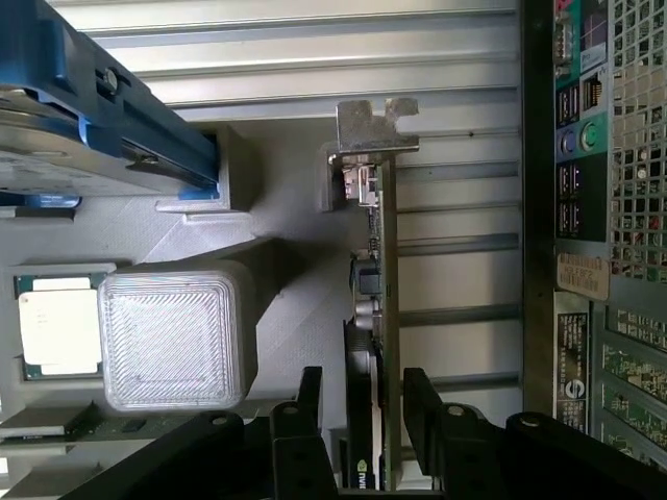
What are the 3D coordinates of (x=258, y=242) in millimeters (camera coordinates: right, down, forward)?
(-34, -6, 187)

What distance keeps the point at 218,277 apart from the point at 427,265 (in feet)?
0.542

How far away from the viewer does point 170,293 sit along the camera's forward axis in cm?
7.6

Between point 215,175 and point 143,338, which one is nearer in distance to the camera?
point 143,338

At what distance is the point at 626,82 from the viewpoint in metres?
0.154

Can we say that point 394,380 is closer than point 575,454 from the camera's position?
No

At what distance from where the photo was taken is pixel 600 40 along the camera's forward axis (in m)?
0.167

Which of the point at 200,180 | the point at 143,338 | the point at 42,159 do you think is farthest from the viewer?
the point at 200,180

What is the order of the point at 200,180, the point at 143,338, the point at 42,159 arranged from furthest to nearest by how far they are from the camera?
the point at 200,180 > the point at 42,159 > the point at 143,338

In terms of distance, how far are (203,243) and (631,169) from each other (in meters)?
0.194

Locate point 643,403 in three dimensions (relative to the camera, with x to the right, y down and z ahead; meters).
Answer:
(0.135, 0.065, 0.176)

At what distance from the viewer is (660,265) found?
0.143 meters

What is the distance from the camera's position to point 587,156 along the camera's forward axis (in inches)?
7.03

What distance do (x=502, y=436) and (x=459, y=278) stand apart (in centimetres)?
13.5

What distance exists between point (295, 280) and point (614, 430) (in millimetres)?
174

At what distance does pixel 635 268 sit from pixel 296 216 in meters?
0.150

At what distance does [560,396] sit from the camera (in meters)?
0.213

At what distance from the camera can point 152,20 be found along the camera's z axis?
8.43 inches

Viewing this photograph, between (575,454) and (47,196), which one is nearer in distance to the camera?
(575,454)

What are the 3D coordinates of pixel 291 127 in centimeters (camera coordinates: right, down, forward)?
(-2.2, -6.7, 21.4)

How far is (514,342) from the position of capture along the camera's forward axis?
22.8 cm

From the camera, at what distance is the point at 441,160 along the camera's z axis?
22.1 centimetres

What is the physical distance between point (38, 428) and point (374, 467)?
6.72 inches
